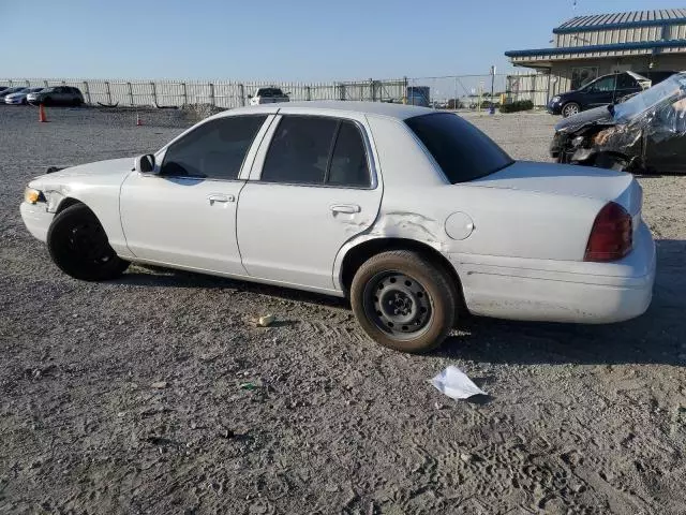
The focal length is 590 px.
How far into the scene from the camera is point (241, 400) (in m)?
3.36

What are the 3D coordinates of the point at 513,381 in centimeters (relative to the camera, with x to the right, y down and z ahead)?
(104, 75, 359)

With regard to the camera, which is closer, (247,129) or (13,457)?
(13,457)

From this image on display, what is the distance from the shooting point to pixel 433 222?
12.0 feet

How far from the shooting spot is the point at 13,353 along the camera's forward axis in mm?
3920

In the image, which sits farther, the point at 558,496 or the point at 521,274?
the point at 521,274

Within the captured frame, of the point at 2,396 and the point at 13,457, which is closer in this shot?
the point at 13,457

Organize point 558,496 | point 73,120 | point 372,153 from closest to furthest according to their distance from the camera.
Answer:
point 558,496, point 372,153, point 73,120

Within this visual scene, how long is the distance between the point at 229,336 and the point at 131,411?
3.59ft

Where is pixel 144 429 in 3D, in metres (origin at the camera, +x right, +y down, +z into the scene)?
(-1.03, 0.89, 3.05)

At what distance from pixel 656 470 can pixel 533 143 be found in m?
15.0

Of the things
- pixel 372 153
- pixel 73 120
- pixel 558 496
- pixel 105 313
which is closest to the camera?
pixel 558 496

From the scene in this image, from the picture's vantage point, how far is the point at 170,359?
3855 millimetres

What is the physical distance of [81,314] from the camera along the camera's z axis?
461cm

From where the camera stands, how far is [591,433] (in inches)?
120

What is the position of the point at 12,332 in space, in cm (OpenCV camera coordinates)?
(-239, 54, 426)

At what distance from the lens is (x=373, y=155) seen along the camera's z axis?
393 cm

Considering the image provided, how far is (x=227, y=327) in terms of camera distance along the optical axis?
437 cm

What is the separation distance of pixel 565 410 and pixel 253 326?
223cm

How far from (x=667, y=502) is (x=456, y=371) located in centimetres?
137

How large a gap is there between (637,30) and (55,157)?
33.2 metres

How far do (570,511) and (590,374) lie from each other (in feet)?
4.37

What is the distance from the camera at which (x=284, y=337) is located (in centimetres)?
420
